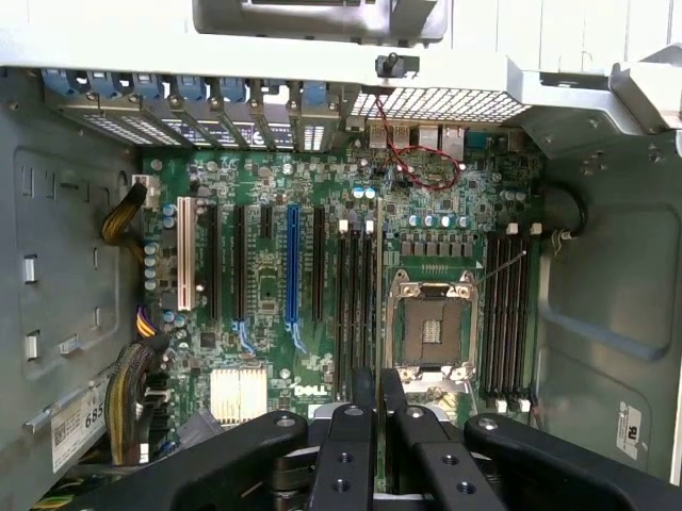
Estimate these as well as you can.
What's the distance to pixel 442,262 from the camera position?
=> About 347 mm.
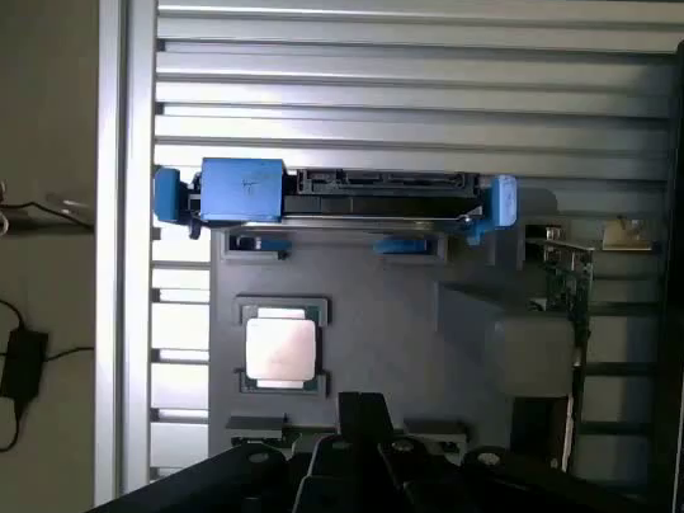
What's the distance to pixel 476,193 from the camera position?
=> About 166 mm.
